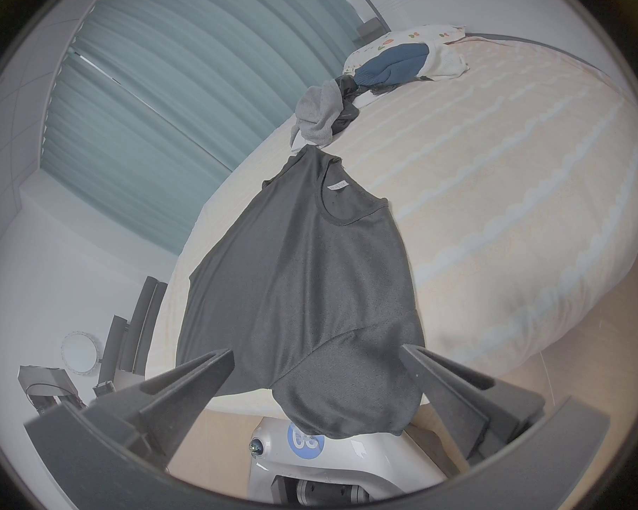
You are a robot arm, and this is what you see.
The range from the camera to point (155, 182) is 139.5 cm.
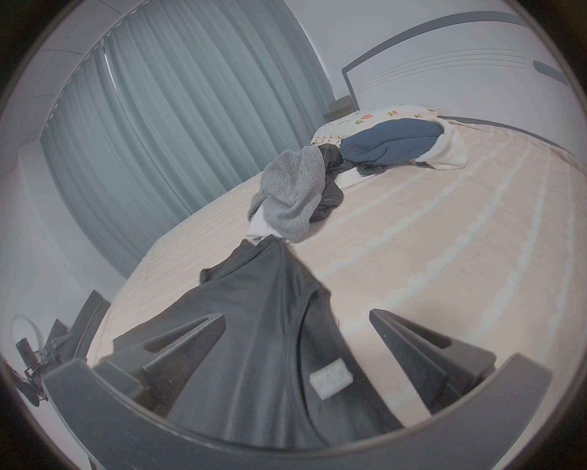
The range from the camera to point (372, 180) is 32.1 cm.
